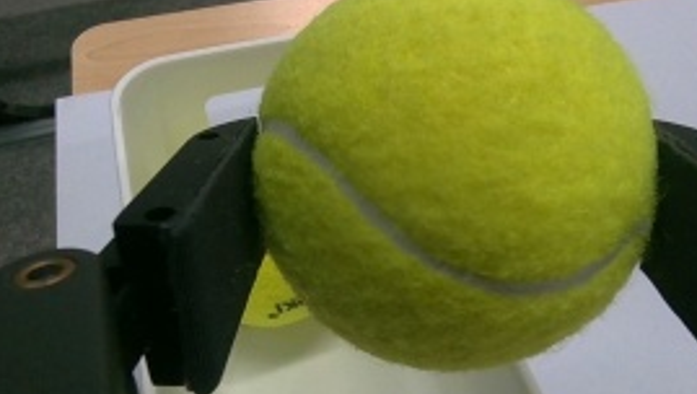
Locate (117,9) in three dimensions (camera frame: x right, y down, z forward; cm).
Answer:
(-59.8, -49.2, 155.6)

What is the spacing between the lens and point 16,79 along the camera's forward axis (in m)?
1.395

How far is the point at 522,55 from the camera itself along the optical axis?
0.261 ft

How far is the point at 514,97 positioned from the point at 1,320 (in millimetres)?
70

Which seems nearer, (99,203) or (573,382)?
(573,382)

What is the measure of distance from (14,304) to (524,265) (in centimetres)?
6.6

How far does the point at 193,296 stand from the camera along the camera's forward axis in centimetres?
8.1

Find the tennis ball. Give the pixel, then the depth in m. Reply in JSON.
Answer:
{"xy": [454, 164], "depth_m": 0.078}

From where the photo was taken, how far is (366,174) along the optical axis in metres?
0.083

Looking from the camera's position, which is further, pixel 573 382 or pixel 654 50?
pixel 654 50

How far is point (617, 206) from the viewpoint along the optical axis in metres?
0.081

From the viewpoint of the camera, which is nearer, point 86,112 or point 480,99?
point 480,99

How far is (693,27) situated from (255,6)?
0.328m

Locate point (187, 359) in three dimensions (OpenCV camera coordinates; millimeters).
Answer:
(-23, 23, 84)

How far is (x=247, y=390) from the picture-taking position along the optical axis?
242mm

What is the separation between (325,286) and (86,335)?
37 mm

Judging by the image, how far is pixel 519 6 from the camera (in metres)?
0.084

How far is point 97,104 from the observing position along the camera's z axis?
0.349 metres
